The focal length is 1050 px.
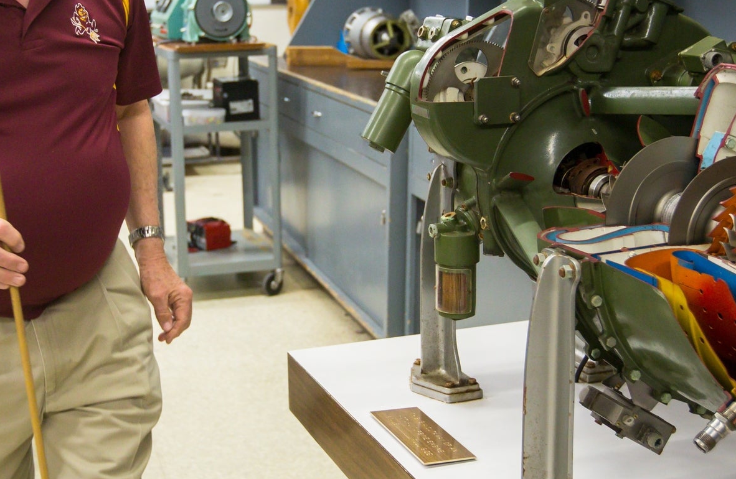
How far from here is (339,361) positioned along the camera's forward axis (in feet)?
5.18

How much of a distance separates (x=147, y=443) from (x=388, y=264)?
5.99 feet

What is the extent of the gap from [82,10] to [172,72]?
2486 millimetres

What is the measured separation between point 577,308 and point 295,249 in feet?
10.9

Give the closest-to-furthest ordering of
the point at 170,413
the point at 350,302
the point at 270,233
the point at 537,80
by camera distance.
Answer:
1. the point at 537,80
2. the point at 170,413
3. the point at 350,302
4. the point at 270,233

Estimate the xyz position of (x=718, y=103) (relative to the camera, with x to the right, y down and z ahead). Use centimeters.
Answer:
(36, -14, 107)

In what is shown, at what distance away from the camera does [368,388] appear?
4.85ft

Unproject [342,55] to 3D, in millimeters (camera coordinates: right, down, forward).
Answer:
(-108, -789, 4471)

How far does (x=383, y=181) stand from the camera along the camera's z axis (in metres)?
3.24

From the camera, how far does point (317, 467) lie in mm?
2744

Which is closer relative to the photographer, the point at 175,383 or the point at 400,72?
the point at 400,72

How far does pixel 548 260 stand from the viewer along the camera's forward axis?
101 centimetres

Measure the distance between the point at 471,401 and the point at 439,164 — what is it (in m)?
0.32

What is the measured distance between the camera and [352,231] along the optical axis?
361cm

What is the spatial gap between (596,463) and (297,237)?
125 inches

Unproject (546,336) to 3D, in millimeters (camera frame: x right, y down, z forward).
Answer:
(173, 94, 1025)

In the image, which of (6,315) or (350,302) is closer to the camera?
(6,315)

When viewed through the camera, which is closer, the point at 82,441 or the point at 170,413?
the point at 82,441

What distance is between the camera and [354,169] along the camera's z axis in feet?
11.5

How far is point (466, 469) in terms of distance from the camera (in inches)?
48.5

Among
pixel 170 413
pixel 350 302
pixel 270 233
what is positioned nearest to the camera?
pixel 170 413

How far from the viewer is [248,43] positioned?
13.1 ft

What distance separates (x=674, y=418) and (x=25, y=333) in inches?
33.5
